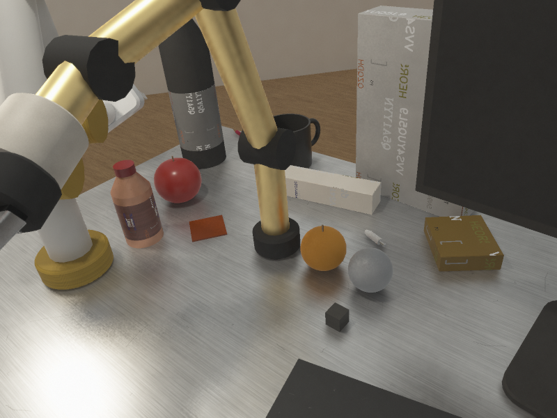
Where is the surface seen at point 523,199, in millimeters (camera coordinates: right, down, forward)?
(230, -9, 433)

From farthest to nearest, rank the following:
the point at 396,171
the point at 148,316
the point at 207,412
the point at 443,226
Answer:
the point at 396,171 → the point at 443,226 → the point at 148,316 → the point at 207,412

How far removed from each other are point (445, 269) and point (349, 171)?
11.98 inches

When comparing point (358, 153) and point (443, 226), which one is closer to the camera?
point (443, 226)

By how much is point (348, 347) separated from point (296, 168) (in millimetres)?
365

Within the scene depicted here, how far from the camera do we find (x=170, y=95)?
0.85 meters

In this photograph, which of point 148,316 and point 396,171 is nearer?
point 148,316

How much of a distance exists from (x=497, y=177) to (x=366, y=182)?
0.32 meters

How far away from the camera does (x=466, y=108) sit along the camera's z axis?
1.414 feet

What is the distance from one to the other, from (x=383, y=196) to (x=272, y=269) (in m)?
0.25

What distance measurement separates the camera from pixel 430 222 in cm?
66.6

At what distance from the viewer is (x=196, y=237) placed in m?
0.72

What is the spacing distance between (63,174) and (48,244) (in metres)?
0.33

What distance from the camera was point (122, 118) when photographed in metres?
0.83

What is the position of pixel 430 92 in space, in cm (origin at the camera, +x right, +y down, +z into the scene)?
(14.8, -11.4, 44.9)

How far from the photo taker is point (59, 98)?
362 mm

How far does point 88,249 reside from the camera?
65.9cm

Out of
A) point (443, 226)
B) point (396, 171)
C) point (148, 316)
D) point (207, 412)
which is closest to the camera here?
point (207, 412)

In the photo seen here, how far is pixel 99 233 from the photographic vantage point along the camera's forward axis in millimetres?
695

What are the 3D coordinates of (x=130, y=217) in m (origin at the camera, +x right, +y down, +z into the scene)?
(-0.219, 0.013, 0.682)

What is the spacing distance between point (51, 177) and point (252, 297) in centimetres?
34.2

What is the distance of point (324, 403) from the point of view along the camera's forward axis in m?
0.45
